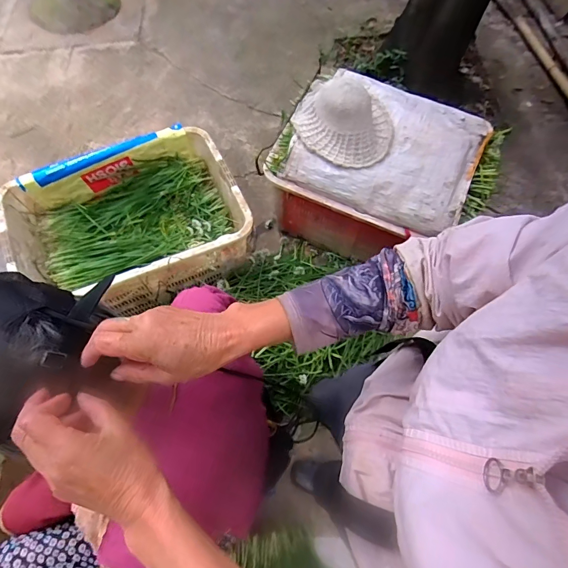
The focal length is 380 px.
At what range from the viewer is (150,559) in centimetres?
29.3

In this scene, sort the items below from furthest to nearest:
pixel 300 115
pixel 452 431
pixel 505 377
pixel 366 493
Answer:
pixel 300 115
pixel 366 493
pixel 452 431
pixel 505 377

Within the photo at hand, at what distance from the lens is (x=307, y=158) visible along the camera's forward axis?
1.158 meters

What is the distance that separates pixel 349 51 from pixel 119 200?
170.1 cm

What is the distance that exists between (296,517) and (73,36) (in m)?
2.634

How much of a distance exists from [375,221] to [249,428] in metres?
0.744

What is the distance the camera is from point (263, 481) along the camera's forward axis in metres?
1.156

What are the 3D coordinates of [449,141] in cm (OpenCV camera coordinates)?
(49.4, -42.6, 114.8)

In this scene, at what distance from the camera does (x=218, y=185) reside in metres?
1.398

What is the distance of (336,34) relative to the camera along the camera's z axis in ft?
8.017

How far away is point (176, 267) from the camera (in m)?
1.166

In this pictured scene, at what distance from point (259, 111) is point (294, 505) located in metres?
1.733

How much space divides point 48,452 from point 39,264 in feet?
3.665

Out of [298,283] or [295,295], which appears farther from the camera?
[298,283]

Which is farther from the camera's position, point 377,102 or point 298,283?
point 298,283

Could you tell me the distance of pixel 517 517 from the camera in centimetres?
20.1

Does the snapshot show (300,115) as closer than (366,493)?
No

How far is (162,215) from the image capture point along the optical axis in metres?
1.354

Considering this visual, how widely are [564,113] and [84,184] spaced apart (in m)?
2.329

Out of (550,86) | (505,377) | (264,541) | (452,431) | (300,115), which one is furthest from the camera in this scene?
(550,86)

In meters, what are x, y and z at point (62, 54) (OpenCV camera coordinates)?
(-1.269, -1.313, 2.200)

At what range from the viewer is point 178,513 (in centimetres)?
30.4

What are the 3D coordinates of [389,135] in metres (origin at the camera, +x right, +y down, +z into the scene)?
(0.318, -0.447, 1.160)
